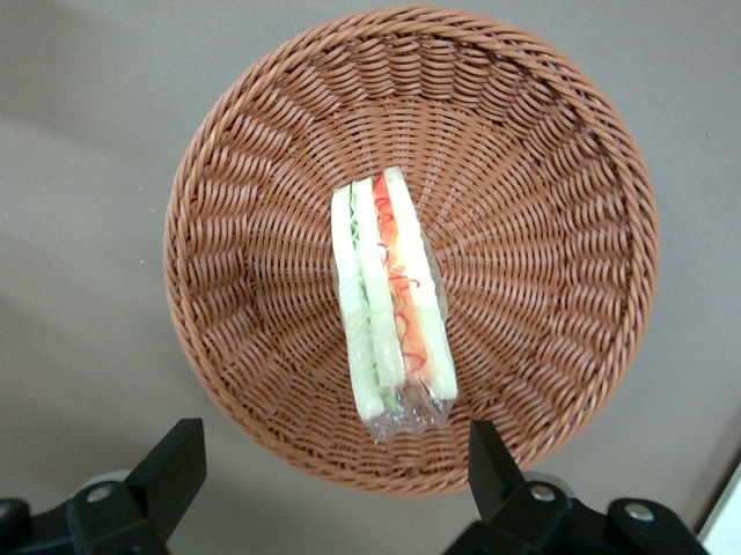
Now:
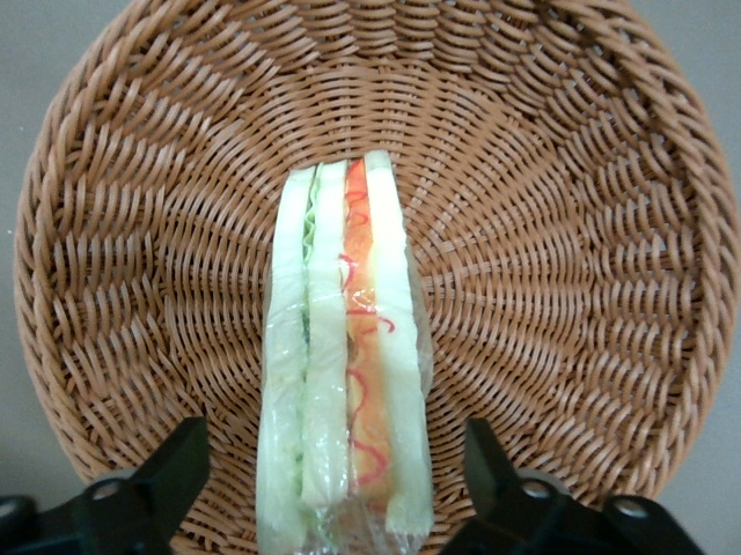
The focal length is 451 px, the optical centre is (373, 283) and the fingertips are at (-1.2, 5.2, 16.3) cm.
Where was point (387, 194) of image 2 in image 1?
[403, 198]
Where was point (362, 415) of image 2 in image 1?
[407, 337]
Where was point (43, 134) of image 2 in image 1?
[173, 193]
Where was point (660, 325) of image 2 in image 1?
[610, 261]
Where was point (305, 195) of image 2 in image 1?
[347, 206]
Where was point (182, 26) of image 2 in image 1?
[251, 107]
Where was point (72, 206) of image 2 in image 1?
[195, 237]
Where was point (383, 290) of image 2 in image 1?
[409, 262]
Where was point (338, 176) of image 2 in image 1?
[367, 189]
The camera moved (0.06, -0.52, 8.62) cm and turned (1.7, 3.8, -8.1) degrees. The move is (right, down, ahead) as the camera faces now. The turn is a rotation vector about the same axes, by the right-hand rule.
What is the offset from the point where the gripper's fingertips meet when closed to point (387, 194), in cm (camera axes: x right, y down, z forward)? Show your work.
Same point in image 1: (403, 198)
Lens distortion: small
Corrected for the turn = (403, 198) rotated by (-1.7, -3.8, 8.1) degrees = (384, 215)
Disparity in y = 215 - 194 = 21 px
Pixels from centre = 215 - 283 = -68 px
Depth = (focal length * move down - pixels from centre * move ahead) / disparity = (451 * (-0.52) - (-68) * 8.62) / 21 = (-234.52 - (-586.16)) / 21 = 351.64 / 21 = 16.7 cm
Right of the camera = (x - centre x) * depth / focal length = (387 - 373) * 16.7 / 451 = 0.5 cm
Down from the camera = (y - centre y) * depth / focal length = (194 - 283) * 16.7 / 451 = -3.3 cm
Offset = (right, down, depth) - fingertips = (0.5, -3.3, 16.7) - (-1.2, 5.2, 16.3) = (1.7, -8.5, 0.4) cm
Between the fingers? no
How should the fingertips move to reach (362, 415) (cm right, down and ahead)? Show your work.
Same point in image 1: (407, 337)
Lens distortion: small
Corrected for the turn = (407, 337) rotated by (-1.7, -3.8, 8.1) degrees = (368, 353)
Disparity in y = 353 - 415 = -62 px
Pixels from centre = 353 - 283 = 70 px
Depth = (focal length * move down - pixels from centre * move ahead) / disparity = (451 * (-0.52) - 70 * 8.62) / (-62) = (-234.52 - 603.4) / (-62) = -837.92 / (-62) = 13.5 cm
Right of the camera = (x - centre x) * depth / focal length = (362 - 373) * 13.5 / 451 = -0.3 cm
Down from the camera = (y - centre y) * depth / focal length = (415 - 283) * 13.5 / 451 = 4.0 cm
Offset = (right, down, depth) - fingertips = (-0.3, 4.0, 13.5) - (-1.2, 5.2, 16.3) = (0.9, -1.2, -2.8) cm
Between the fingers? maybe
